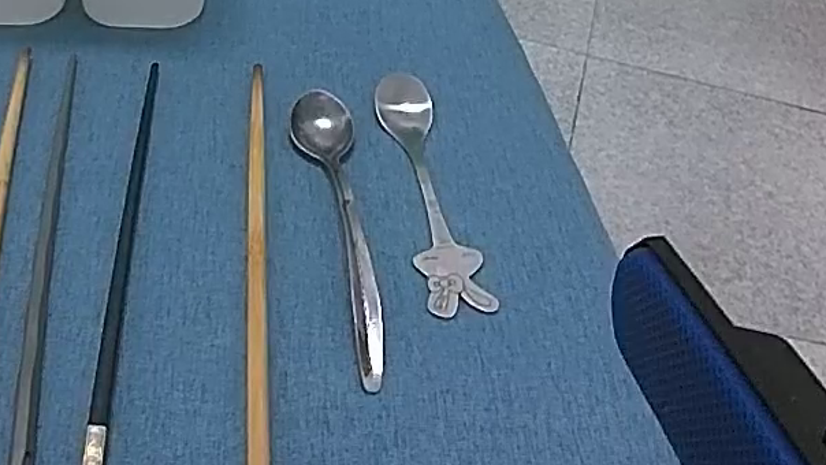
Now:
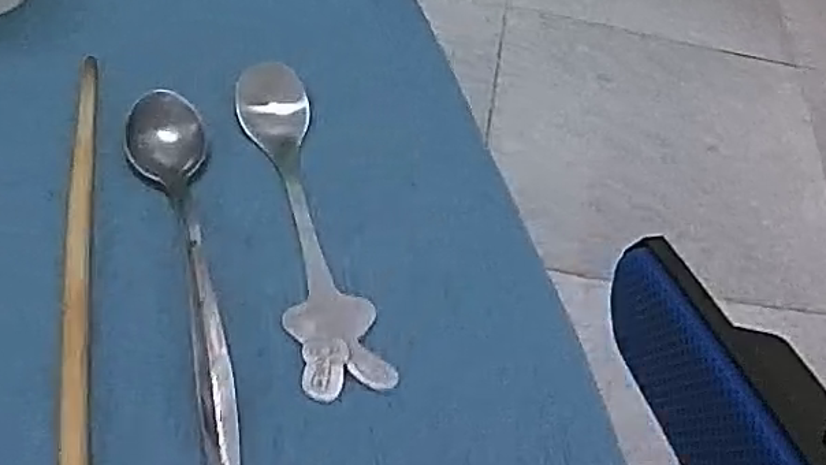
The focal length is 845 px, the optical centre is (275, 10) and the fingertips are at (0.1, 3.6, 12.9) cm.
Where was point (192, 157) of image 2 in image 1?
[343, 142]
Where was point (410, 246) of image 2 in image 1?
[511, 218]
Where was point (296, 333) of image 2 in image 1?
[423, 270]
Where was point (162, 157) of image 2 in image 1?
[319, 141]
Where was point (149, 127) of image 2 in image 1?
[308, 118]
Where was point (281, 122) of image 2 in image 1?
[411, 118]
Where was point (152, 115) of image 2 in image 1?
[310, 109]
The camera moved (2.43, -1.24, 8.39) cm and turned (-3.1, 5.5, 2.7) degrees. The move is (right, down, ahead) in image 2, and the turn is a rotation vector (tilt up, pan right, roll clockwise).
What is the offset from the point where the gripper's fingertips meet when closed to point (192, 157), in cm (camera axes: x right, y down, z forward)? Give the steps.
Same point in image 1: (343, 142)
Lens distortion: small
Without the rotation = (343, 142) rotated by (3.1, -5.5, -2.7) degrees = (267, 94)
Parallax in x = 267 - 192 = 75 px
Pixels from centre = 267 - 275 = -8 px
Depth = (focal length * move right - pixels from centre * move ahead) / parallax = (845 * 2.43 - (-8) * 8.39) / 75 = (2053.35 - (-67.12)) / 75 = 2120.47 / 75 = 28.3 cm
Right of the camera = (x - centre x) * depth / focal length = (192 - 275) * 28.3 / 845 = -2.8 cm
Down from the camera = (y - centre y) * depth / focal length = (157 - 10) * 28.3 / 845 = 4.9 cm
From the fingertips = (right, down, depth) - fingertips = (-2.8, 4.9, 28.3) - (0.1, 3.6, 12.9) = (-2.9, 1.3, 15.4) cm
Between the fingers? no
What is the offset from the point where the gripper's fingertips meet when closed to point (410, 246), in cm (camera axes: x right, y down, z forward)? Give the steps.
Same point in image 1: (511, 218)
Lens distortion: small
Without the rotation = (511, 218) rotated by (3.1, -5.5, -2.7) degrees = (432, 157)
Parallax in y = 157 - 246 = -89 px
Pixels from centre = 157 - 10 = 147 px
Depth = (focal length * move down - pixels from centre * move ahead) / parallax = (845 * (-1.24) - 147 * 8.39) / (-89) = (-1047.8 - 1233.33) / (-89) = -2281.13 / (-89) = 25.6 cm
Right of the camera: about 4.3 cm
Down from the camera: about 7.4 cm
From the fingertips = (right, down, depth) - fingertips = (4.3, 7.4, 25.6) - (0.1, 3.6, 12.9) = (4.2, 3.8, 12.7) cm
Between the fingers? no
